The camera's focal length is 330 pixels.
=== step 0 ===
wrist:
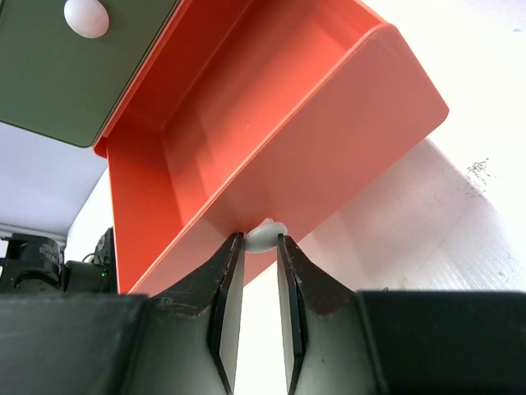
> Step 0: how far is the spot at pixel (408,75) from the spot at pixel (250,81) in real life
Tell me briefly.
Around 5.9 inches, point to point.
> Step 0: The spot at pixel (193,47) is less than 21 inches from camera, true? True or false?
True
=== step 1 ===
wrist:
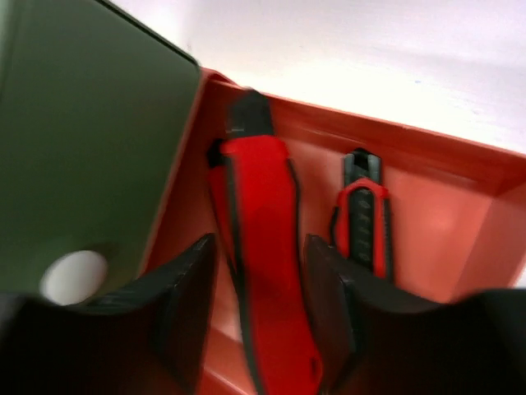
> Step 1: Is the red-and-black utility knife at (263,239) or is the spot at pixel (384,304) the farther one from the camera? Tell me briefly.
That would be the red-and-black utility knife at (263,239).
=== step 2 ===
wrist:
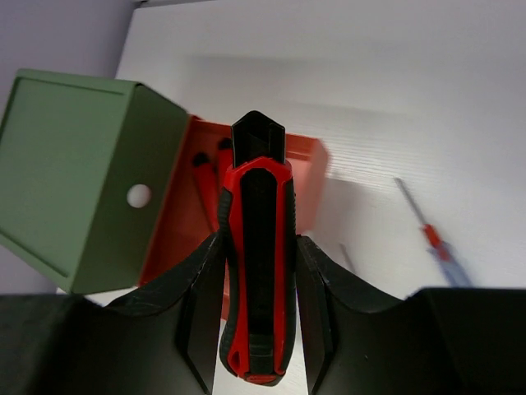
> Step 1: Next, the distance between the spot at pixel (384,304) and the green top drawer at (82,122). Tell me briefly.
They're about 4.6 inches apart.
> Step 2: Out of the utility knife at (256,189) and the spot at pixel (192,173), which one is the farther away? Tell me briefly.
The spot at pixel (192,173) is deeper.
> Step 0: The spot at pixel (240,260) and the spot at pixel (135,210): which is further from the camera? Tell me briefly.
My answer is the spot at pixel (135,210).
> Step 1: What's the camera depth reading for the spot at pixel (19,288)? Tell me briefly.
Approximately 4.5 inches.
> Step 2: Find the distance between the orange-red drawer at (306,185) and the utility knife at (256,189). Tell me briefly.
approx 6.6 inches
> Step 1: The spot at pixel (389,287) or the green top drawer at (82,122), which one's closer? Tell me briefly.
The spot at pixel (389,287) is in front.
